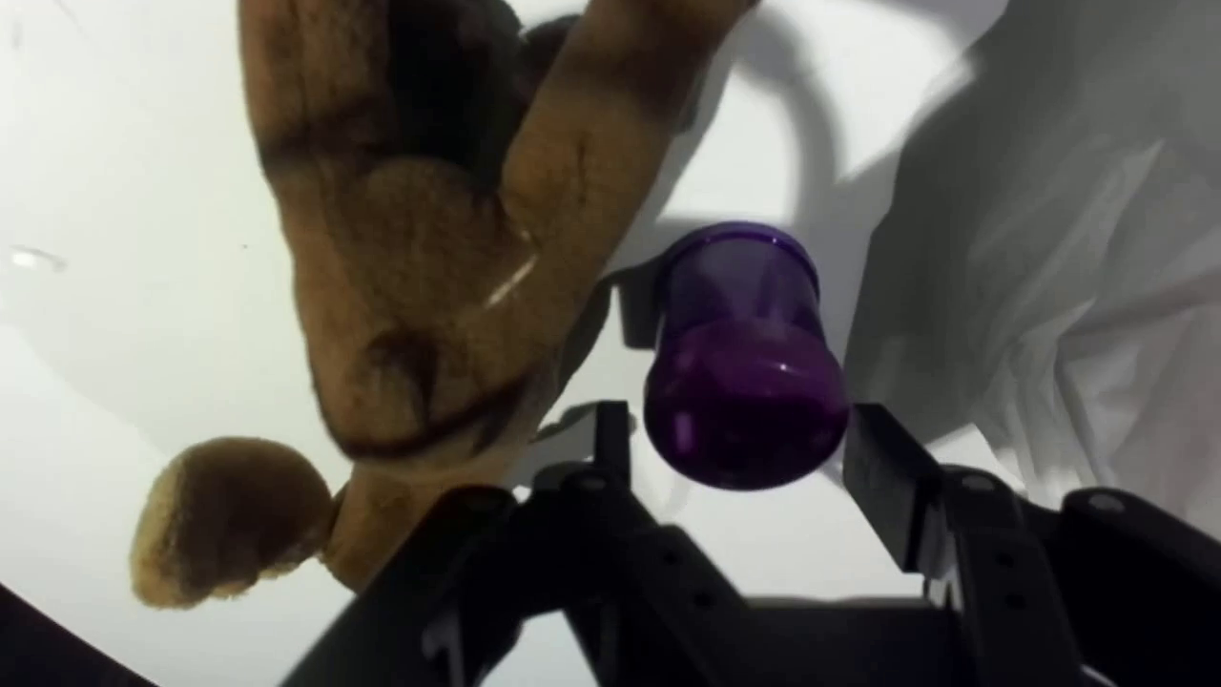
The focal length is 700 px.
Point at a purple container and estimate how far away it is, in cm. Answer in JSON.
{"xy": [744, 387], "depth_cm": 14.6}
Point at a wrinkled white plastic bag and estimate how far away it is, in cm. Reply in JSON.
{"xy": [1049, 337], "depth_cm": 14.7}
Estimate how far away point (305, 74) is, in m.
0.112
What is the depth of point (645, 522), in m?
0.110
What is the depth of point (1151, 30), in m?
0.146
